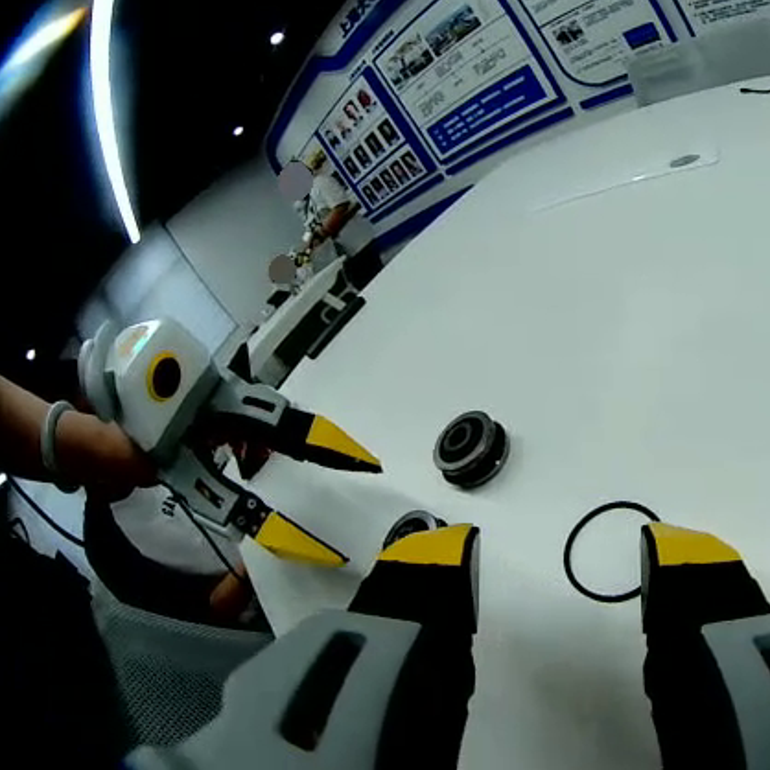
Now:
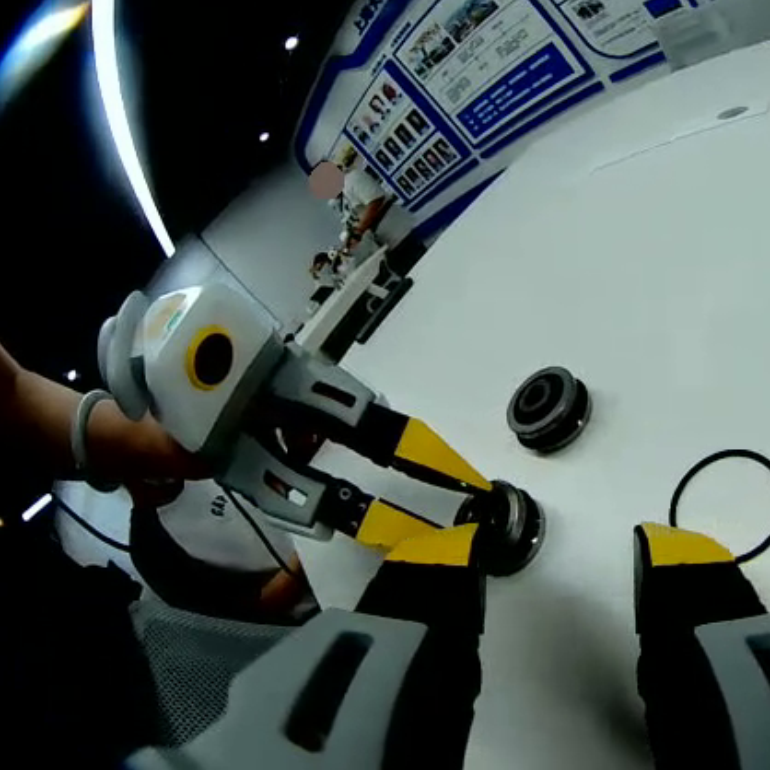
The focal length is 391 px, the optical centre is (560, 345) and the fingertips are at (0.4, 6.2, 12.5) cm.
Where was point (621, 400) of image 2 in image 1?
[535, 445]
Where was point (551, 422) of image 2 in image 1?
[471, 462]
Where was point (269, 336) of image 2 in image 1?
[208, 365]
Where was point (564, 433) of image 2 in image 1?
[483, 472]
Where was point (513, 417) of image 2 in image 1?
[438, 454]
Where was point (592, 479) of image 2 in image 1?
[506, 514]
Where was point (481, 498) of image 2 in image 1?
[408, 523]
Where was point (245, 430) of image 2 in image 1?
[185, 441]
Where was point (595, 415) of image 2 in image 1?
[512, 457]
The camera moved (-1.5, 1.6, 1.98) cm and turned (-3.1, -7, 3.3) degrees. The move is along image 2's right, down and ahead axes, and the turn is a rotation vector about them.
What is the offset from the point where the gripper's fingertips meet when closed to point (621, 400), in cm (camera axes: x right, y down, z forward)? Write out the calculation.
In image 1: (535, 445)
Lens distortion: small
With the camera's turn undone = (535, 445) rotated by (3.1, 7, -3.3) degrees = (588, 423)
Shift in x = 588 - 621 = -33 px
Pixels from centre = 588 - 560 = 28 px
Depth = (focal length * move right - pixels from centre * move ahead) / shift = (391 * (-1.5) - 28 * 1.98) / (-33) = (-586.5 - 55.44) / (-33) = -641.94 / (-33) = 19.5 cm
Right of the camera = (x - centre x) * depth / focal length = (621 - 560) * 19.5 / 391 = 3.0 cm
Down from the camera = (y - centre y) * depth / focal length = (400 - 345) * 19.5 / 391 = 2.7 cm
Offset = (right, down, depth) - fingertips = (3.0, 2.7, 19.5) - (0.4, 6.2, 12.5) = (2.6, -3.5, 7.0) cm
Would closing now pinch that exact spot? no
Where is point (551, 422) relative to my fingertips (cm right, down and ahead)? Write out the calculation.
In image 1: (471, 462)
Lens distortion: too large to triangulate
Depth by eye ≈ 17.7 cm
Right of the camera = (x - centre x) * depth / focal length = (551 - 560) * 17.7 / 391 = -0.4 cm
Down from the camera = (y - centre y) * depth / focal length = (422 - 345) * 17.7 / 391 = 3.5 cm
Offset = (right, down, depth) - fingertips = (-0.4, 3.5, 17.7) - (0.4, 6.2, 12.5) = (-0.8, -2.7, 5.2) cm
Would closing now pinch that exact spot? no
